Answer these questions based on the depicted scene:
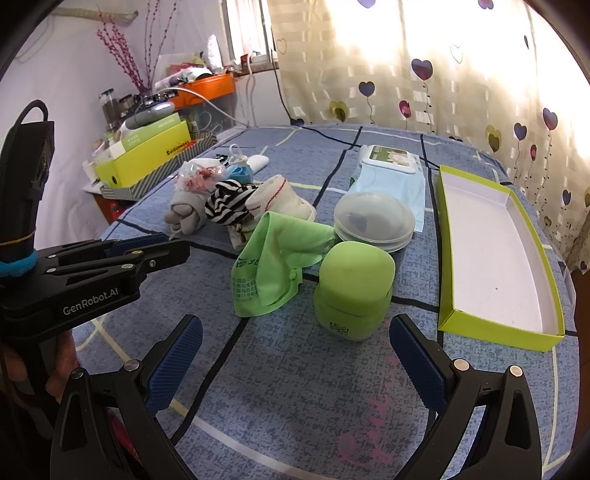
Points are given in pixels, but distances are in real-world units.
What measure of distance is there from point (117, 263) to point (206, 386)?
11.0cm

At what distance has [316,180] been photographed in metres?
0.340

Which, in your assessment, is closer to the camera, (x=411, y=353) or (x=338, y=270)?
(x=411, y=353)

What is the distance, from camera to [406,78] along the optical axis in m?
0.414

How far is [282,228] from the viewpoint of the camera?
16.0 cm

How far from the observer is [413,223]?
0.164 m

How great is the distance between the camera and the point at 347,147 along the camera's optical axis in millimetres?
451

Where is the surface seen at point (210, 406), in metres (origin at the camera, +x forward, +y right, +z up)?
(0.129, -0.061, -0.114)

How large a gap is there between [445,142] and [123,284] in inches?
25.66

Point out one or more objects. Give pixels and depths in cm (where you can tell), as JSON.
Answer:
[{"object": "clear lidded tub", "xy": [372, 222]}, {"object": "green cloth", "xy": [273, 266], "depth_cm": 17.0}, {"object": "green jar", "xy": [353, 291], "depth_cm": 12.9}]

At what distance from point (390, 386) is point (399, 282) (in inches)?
3.87

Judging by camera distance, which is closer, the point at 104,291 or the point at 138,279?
the point at 104,291

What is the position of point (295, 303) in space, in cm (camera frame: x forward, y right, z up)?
(19.3, 0.1, -4.5)

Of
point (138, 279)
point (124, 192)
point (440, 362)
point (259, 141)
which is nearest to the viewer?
point (440, 362)

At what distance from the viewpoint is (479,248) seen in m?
0.210

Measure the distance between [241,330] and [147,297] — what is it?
0.122 meters

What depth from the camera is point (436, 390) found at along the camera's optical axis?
0.187ft

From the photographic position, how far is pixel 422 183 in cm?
21.0
